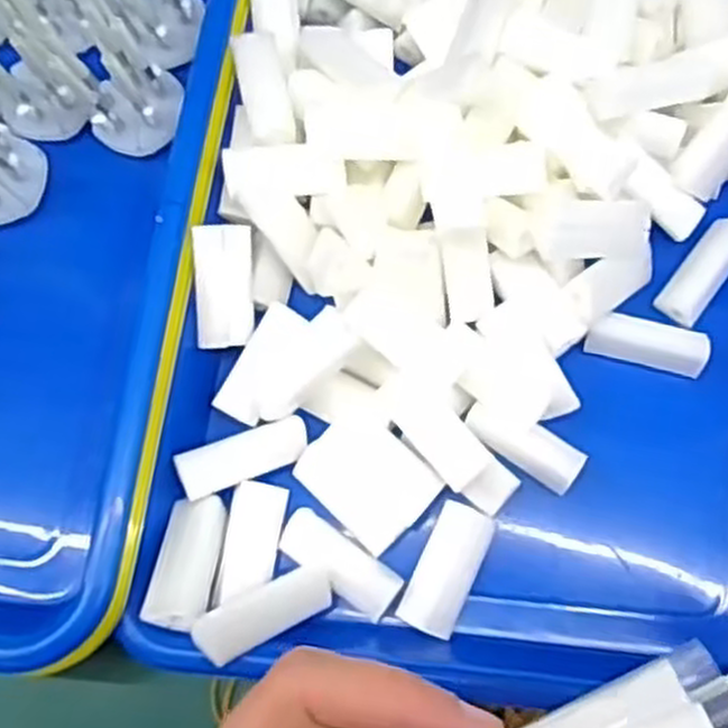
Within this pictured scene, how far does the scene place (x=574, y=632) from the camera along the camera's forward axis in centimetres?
31.0

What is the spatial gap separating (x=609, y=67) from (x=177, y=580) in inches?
9.64

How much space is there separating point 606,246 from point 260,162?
0.438 ft

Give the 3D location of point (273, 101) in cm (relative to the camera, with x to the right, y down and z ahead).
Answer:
(-3.5, -10.2, 34.6)

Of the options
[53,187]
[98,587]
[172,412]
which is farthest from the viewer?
[53,187]

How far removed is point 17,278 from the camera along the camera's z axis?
1.191 ft

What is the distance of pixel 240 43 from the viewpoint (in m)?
0.351

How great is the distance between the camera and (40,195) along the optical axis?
0.368 m

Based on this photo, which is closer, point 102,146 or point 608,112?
point 608,112

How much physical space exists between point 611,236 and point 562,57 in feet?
0.237

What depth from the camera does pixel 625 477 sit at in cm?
32.5

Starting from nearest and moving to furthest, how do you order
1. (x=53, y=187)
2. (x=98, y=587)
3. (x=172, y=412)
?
1. (x=98, y=587)
2. (x=172, y=412)
3. (x=53, y=187)

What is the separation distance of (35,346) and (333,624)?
0.518 ft

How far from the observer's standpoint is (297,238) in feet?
1.104

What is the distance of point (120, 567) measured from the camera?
30.1 centimetres

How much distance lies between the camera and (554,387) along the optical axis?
315mm

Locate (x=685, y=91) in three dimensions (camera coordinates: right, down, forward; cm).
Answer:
(12.3, -10.5, 32.4)

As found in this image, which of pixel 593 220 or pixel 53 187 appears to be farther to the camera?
pixel 53 187

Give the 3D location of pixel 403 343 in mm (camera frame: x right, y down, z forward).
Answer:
(14, -7, 310)

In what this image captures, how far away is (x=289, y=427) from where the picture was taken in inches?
12.92

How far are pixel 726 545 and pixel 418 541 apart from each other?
114 mm

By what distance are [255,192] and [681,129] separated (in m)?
0.166
